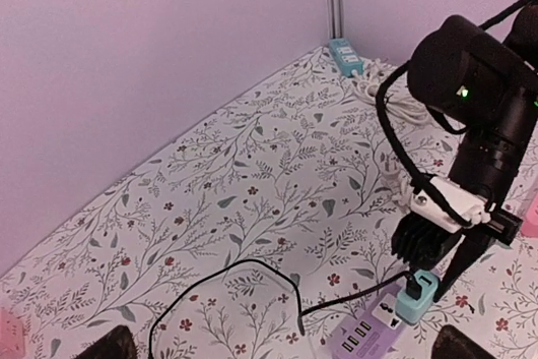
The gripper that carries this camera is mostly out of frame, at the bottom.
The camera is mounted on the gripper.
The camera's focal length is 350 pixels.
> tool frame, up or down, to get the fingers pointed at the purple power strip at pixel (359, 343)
It's down in the gripper's frame.
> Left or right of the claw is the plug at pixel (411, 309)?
Confirmed: right.
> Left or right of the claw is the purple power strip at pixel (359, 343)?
Confirmed: right.
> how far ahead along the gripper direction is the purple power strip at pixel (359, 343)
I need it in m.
Still 0.17 metres.
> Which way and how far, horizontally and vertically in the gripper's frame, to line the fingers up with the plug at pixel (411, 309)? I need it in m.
Go 0.11 metres to the right and 0.13 metres down.
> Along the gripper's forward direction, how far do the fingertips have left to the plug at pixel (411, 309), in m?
Roughly 0.14 metres.
